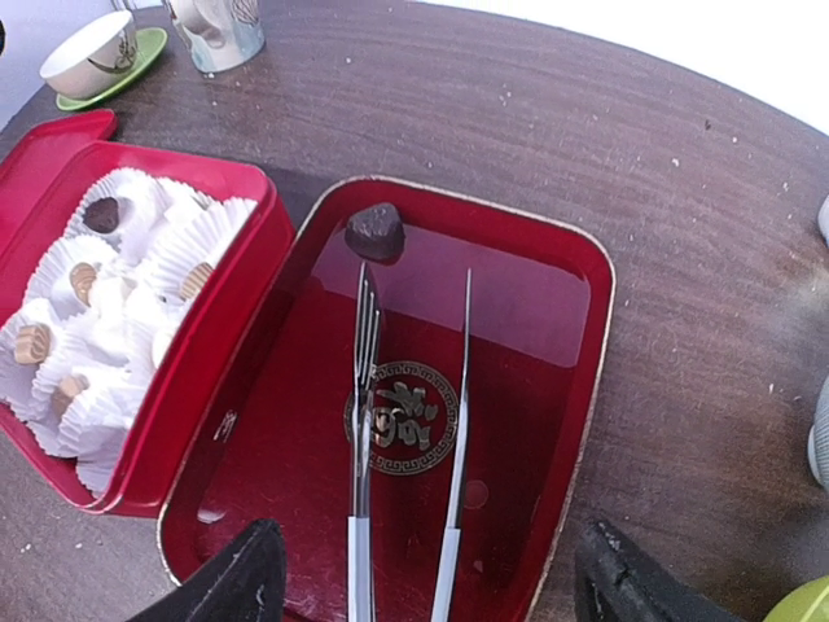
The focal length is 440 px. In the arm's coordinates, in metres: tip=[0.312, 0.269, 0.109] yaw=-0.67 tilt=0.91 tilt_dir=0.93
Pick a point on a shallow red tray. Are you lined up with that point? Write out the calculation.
Shallow red tray: pixel (268, 456)
Where the gripper would land if lowered straight down: (438, 535)
Error right in the image ≈ -0.081 m
Error up in the image ≈ 0.035 m
Image right, in the arm's axes = (cos(yaw), sin(yaw)) = (cos(-0.67), sin(-0.67)) = (0.784, -0.621)
Image up, in the arm's axes = (-sin(yaw), cos(yaw)) = (0.621, 0.784)
Move = error right × image right + error up × image up = -0.081 × (0.784, -0.621) + 0.035 × (0.621, 0.784) = (-0.042, 0.078) m
Goal = tip + move = (0.312, 0.269) + (-0.042, 0.078) = (0.270, 0.347) m
Length of the move = √((-0.042)² + 0.078²) = 0.089 m
Lined up (within 0.02 m)? 0.089 ≥ 0.02, so no
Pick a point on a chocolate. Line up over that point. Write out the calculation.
Chocolate: pixel (376, 236)
Where the gripper would land if lowered straight down: (438, 535)
Error right in the image ≈ -0.028 m
Error up in the image ≈ 0.149 m
Image right, in the arm's axes = (cos(yaw), sin(yaw)) = (cos(-0.67), sin(-0.67)) = (0.784, -0.621)
Image up, in the arm's axes = (-sin(yaw), cos(yaw)) = (0.621, 0.784)
Move = error right × image right + error up × image up = -0.028 × (0.784, -0.621) + 0.149 × (0.621, 0.784) = (0.071, 0.134) m
Goal = tip + move = (0.312, 0.269) + (0.071, 0.134) = (0.383, 0.403) m
Length of the move = √(0.071² + 0.134²) = 0.152 m
Lined up already (within 0.02 m)? 0.152 ≥ 0.02, so no
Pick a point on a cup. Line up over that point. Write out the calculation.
Cup: pixel (223, 35)
Where the gripper would land if lowered straight down: (438, 535)
Error right in the image ≈ -0.178 m
Error up in the image ≈ 0.373 m
Image right, in the arm's axes = (cos(yaw), sin(yaw)) = (cos(-0.67), sin(-0.67)) = (0.784, -0.621)
Image up, in the arm's axes = (-sin(yaw), cos(yaw)) = (0.621, 0.784)
Move = error right × image right + error up × image up = -0.178 × (0.784, -0.621) + 0.373 × (0.621, 0.784) = (0.092, 0.403) m
Goal = tip + move = (0.312, 0.269) + (0.092, 0.403) = (0.404, 0.672) m
Length of the move = √(0.092² + 0.403²) = 0.413 m
Lined up already (within 0.02 m)? 0.413 ≥ 0.02, so no
